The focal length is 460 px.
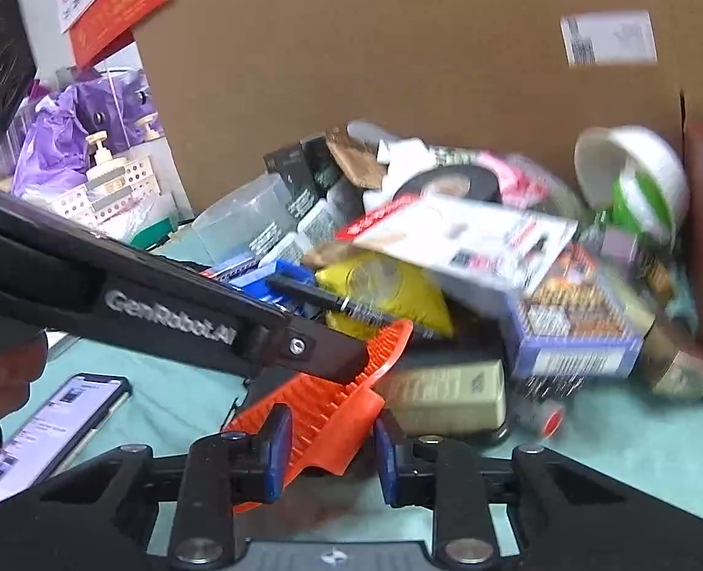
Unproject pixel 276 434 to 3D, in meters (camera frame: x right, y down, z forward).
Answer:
(-0.018, 0.036, 0.107)

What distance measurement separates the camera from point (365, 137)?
17.18 inches

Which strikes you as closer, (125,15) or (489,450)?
(489,450)

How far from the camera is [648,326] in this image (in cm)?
20.0

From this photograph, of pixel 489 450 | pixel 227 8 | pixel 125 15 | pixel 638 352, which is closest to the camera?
pixel 638 352

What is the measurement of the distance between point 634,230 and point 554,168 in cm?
12.6

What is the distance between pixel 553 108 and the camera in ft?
1.16

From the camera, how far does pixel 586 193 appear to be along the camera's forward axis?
362 millimetres

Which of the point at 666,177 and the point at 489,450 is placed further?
the point at 666,177

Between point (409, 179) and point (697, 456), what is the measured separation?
0.878 ft

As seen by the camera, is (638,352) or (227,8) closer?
(638,352)

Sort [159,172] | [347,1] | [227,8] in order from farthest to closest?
1. [159,172]
2. [227,8]
3. [347,1]

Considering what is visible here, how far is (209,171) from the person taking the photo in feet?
2.07

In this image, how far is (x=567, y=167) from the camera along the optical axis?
1.214ft

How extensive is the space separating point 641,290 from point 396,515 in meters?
0.20

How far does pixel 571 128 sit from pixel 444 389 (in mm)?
287

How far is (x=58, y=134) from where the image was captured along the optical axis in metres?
0.65

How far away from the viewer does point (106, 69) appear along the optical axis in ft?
2.51

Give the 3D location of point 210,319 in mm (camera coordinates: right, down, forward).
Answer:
(-31, 7, 97)

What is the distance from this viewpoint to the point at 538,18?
31.7 centimetres

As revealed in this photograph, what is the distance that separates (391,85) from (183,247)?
328 mm

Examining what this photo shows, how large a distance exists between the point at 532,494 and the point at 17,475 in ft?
0.99

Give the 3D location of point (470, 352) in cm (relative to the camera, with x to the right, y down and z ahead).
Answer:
(5.7, 3.2, 21.3)
